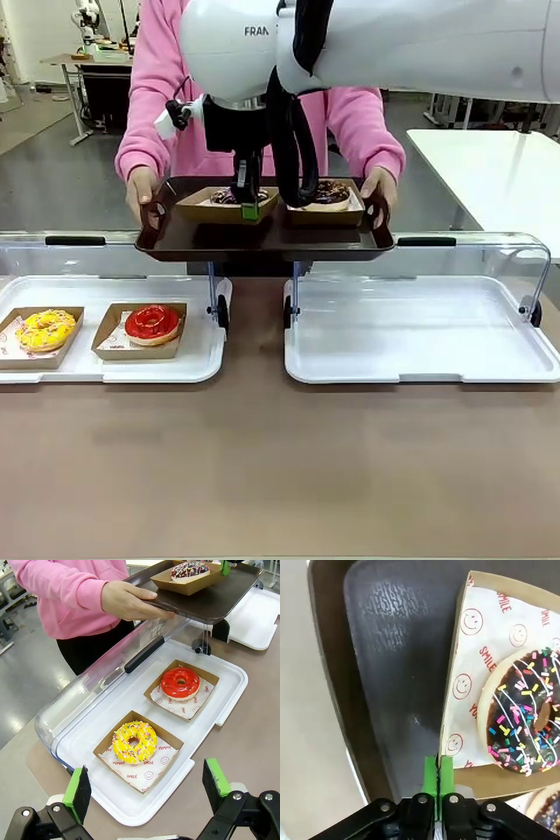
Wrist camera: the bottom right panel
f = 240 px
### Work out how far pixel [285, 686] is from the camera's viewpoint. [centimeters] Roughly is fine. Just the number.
37

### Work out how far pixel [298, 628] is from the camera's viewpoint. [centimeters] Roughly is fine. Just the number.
34

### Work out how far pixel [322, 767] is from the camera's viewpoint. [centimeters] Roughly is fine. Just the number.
42

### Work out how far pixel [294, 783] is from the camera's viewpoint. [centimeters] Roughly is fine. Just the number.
43

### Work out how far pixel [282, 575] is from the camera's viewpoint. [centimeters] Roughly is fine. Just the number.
31

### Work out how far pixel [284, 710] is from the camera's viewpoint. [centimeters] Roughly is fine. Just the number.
38

